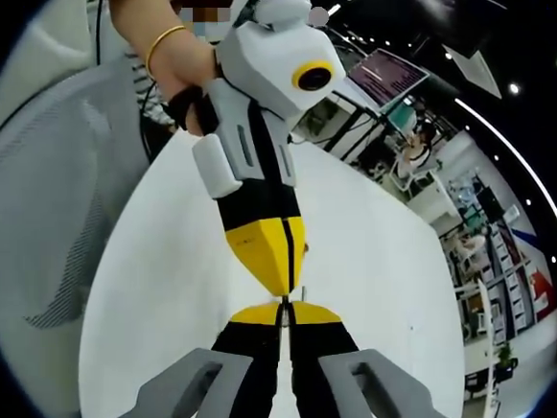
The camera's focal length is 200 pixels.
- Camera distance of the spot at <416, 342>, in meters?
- 0.325m or so.
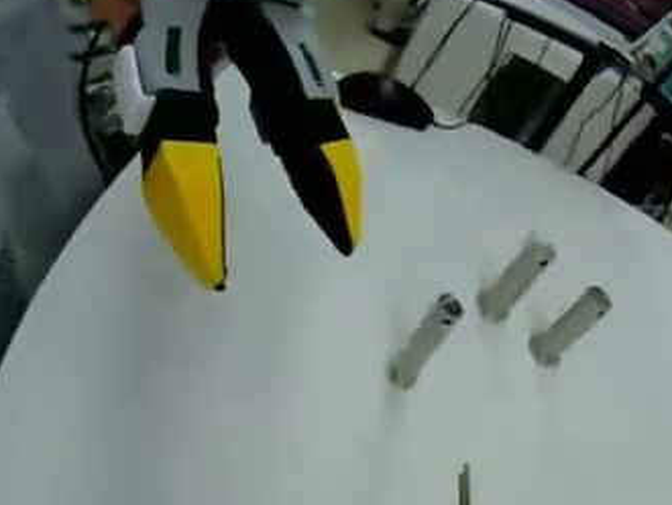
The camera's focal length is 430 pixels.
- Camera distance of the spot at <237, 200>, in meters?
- 0.296m or so.
